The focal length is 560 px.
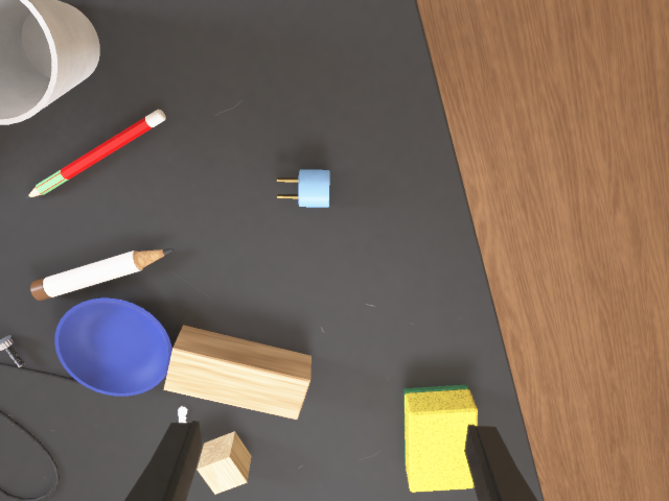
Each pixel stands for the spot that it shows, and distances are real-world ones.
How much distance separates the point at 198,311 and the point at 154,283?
4.3 centimetres

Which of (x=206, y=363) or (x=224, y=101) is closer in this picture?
(x=224, y=101)

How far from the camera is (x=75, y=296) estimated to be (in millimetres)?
458

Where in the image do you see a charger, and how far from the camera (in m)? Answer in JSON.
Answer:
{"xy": [309, 188], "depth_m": 0.400}

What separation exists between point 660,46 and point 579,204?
0.391 m

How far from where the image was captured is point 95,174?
1.373ft

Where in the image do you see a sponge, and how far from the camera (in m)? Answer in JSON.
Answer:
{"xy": [437, 436], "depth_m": 0.477}

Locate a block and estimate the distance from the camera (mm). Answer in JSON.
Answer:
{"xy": [238, 373], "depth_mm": 446}

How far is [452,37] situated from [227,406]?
1023 mm

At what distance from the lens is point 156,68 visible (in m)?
0.390

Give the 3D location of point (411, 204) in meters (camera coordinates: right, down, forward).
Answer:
(0.060, -0.036, 0.432)

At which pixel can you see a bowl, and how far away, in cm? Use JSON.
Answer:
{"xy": [113, 347], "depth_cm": 47.3}

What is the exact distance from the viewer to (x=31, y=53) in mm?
381

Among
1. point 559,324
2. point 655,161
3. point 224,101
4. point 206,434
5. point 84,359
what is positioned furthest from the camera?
point 559,324

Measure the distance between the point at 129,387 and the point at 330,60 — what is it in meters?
0.317

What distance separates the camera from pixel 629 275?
4.849 ft

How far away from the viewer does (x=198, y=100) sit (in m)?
0.399

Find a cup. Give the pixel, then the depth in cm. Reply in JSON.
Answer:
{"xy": [33, 54], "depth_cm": 38.1}

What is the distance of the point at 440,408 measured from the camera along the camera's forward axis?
1.545 ft

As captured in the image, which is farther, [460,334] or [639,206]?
[639,206]

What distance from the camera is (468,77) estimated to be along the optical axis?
1273 millimetres

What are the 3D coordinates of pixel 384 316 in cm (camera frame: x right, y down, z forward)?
(4.2, 5.6, 47.1)

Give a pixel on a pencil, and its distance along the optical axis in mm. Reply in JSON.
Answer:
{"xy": [98, 153], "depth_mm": 404}
